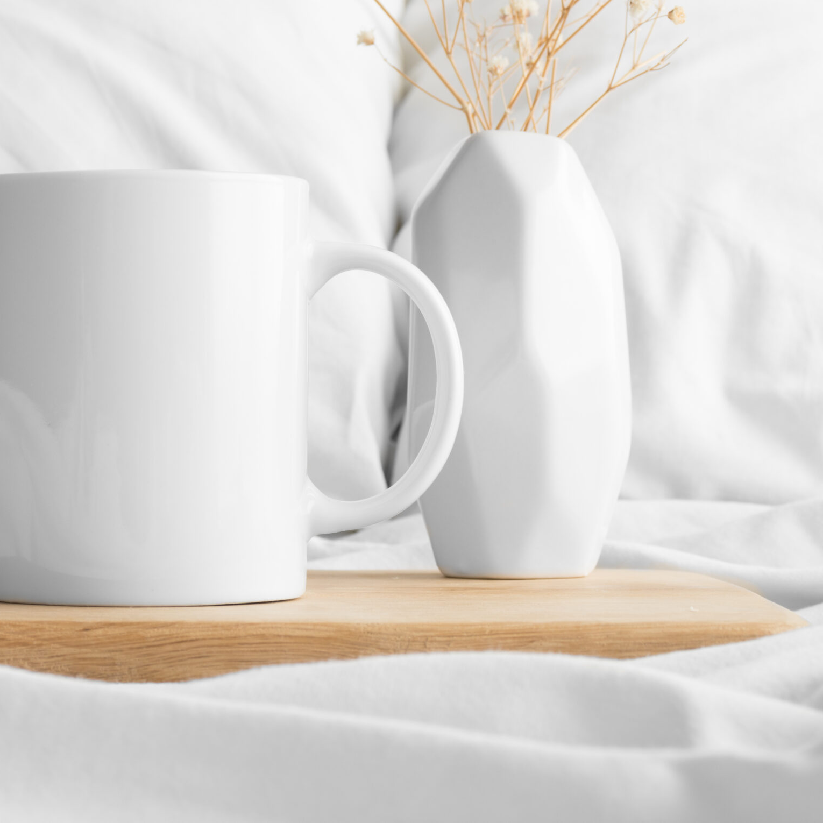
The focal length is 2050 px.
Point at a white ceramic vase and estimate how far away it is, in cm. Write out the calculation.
Location: (523, 359)
Opposite edges: (515, 132), (531, 574)
Size in the image = sqrt((531 - 515)^2 + (574 - 132)^2) = 442 px
Actual size ≈ 11.7 cm
Distance from the camera = focal length * actual size / size in the image = 2050 * 11.7 / 442 = 54.3 cm
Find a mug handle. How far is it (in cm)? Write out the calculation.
Location: (445, 385)
Opposite edges: (392, 253), (392, 515)
Size in the image = 515 - 253 = 262 px
Actual size ≈ 6.3 cm
Distance from the camera = focal length * actual size / size in the image = 2050 * 6.3 / 262 = 49.3 cm
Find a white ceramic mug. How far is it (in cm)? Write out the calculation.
Location: (155, 390)
Opposite edges: (147, 604), (164, 175)
Size in the image = sqrt((164 - 147)^2 + (604 - 175)^2) = 429 px
Actual size ≈ 9.7 cm
Distance from the camera = focal length * actual size / size in the image = 2050 * 9.7 / 429 = 46.4 cm
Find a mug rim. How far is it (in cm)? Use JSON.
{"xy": [136, 175], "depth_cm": 45.9}
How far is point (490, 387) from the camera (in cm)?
53.8
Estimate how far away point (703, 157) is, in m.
0.726
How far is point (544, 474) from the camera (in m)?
0.536
